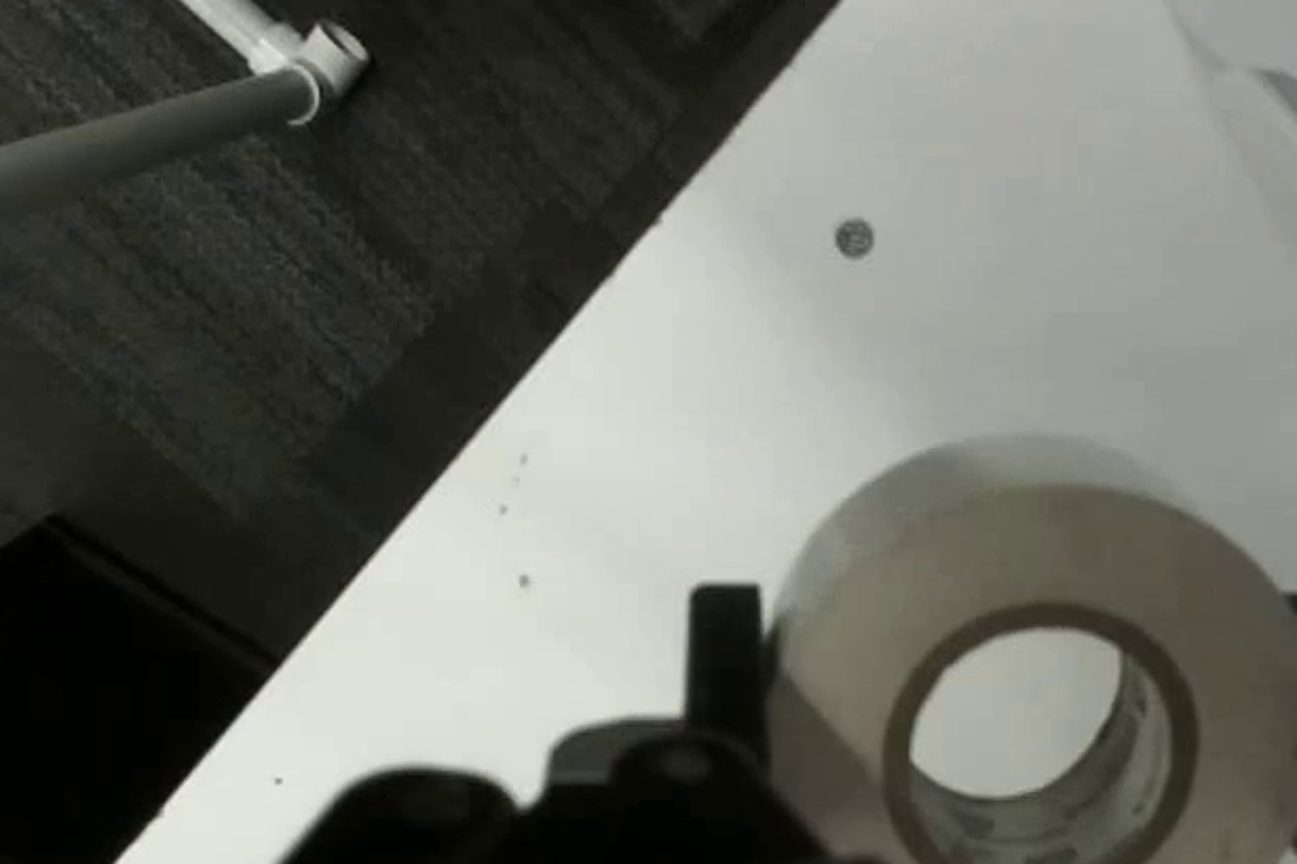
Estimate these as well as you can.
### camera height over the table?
Around 12.8 inches.

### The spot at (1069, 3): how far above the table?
Around 0.0 inches.

